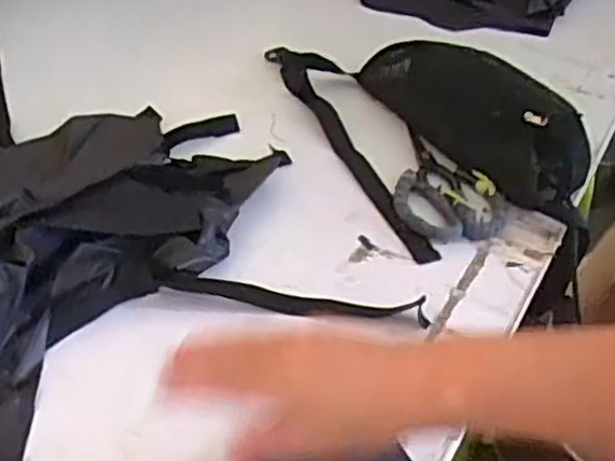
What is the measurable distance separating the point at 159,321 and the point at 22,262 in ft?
0.37

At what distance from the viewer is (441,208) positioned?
69.1 cm

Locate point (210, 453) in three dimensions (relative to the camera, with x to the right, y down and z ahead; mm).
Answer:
(-65, 151, 497)

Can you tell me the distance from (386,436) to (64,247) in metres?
0.32

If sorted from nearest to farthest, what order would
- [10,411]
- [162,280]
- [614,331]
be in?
[614,331], [10,411], [162,280]

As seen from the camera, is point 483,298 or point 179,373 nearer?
point 179,373

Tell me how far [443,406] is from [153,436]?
0.727 ft

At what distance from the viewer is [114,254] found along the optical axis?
0.60m

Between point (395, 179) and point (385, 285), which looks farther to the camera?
point (395, 179)

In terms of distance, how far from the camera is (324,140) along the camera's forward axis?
0.76 metres

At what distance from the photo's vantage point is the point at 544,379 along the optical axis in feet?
1.31

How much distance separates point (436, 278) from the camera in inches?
25.17

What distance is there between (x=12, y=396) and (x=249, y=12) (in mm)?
726

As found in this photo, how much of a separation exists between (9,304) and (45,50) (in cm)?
55.6

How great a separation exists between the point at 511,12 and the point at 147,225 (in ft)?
2.11

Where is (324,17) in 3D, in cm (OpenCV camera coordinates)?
(2.4, -30.3, 105.3)

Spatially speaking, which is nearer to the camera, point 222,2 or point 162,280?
point 162,280

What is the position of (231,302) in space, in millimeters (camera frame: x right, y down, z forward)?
(-62, 58, 593)

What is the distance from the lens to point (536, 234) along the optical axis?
0.70 meters

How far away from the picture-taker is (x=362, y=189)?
708 millimetres

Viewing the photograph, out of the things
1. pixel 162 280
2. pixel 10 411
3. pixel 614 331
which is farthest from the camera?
pixel 162 280

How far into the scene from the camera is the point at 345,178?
0.71 metres

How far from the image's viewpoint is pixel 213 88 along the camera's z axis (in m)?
0.95
